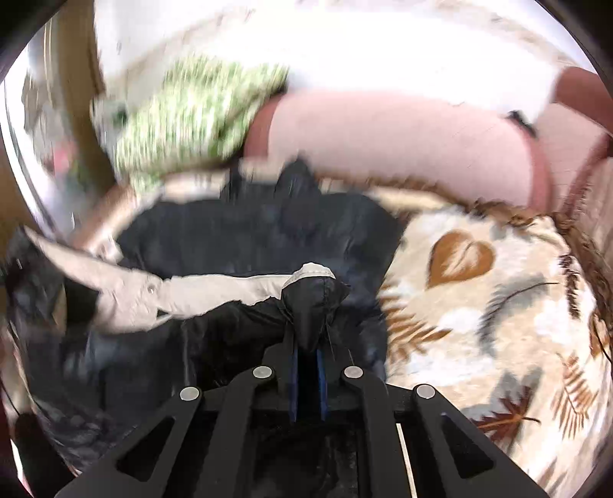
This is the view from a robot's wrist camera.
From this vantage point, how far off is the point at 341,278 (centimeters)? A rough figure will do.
Roughly 23 centimeters
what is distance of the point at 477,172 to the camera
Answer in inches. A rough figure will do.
Roughly 14 inches
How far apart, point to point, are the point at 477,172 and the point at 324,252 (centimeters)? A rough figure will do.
Roughly 40 centimeters
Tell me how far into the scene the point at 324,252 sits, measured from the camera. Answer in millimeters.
Roughly 253 millimeters
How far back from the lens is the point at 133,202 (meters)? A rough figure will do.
Roughly 0.59 meters
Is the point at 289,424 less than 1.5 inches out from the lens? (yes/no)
No
